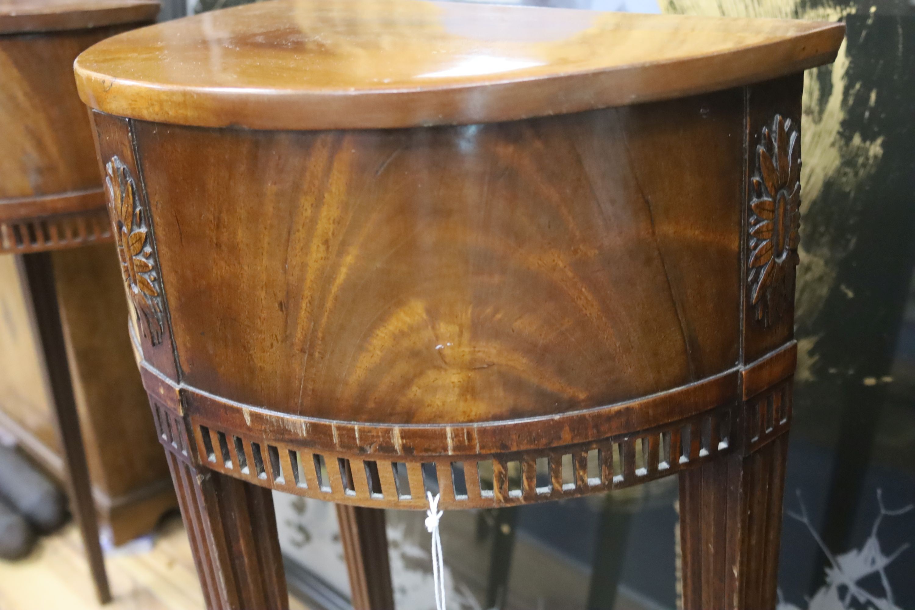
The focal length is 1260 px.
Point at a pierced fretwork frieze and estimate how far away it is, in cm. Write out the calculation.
Location: (466, 470)
Edges: (202, 463), (729, 444)
Size in pixels = √((729 - 202)² + (463 - 444)²) = 527 px
True size ≈ 28.2 cm
Depth = focal length · true size / size in pixels = 1260 · 28.2 / 527 = 67.4 cm
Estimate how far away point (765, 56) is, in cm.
61.1
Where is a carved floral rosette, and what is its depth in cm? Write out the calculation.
Location: (773, 220)
Edges: (768, 324), (780, 116)
Size in pixels = √((780 - 768)² + (324 - 116)²) = 208 px
True size ≈ 10.9 cm
Depth = focal length · true size / size in pixels = 1260 · 10.9 / 208 = 66.0 cm
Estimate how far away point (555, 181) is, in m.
0.606
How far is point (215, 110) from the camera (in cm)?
61.0
